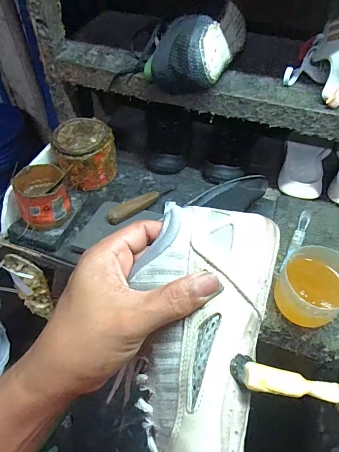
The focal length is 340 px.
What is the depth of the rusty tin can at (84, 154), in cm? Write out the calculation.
Edge pixels: (82, 117), (82, 191)
True span ~ 13.7 cm
Apparent span = 191 - 117 = 74 px
Distance = focal length * true span / apparent span = 340 * 13.7 / 74 = 62.9 cm
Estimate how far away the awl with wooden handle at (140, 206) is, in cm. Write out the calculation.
Edge pixels: (108, 222), (173, 188)
True span ~ 12.8 cm
Apparent span = sqrt((173 - 108)**2 + (222 - 188)**2) = 73 px
Distance = focal length * true span / apparent span = 340 * 12.8 / 73 = 59.6 cm
